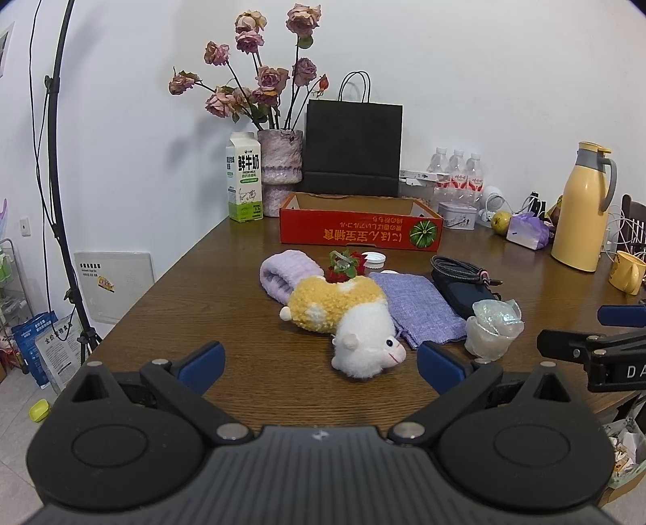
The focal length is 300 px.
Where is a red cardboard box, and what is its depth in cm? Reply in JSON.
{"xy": [310, 219], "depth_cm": 57.2}
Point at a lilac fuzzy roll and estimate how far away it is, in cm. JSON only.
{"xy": [281, 272], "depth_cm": 36.5}
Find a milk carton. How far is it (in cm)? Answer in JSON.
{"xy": [243, 150], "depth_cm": 69.1}
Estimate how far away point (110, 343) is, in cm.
27.2
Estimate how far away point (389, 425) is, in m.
0.21
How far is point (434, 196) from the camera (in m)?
0.83
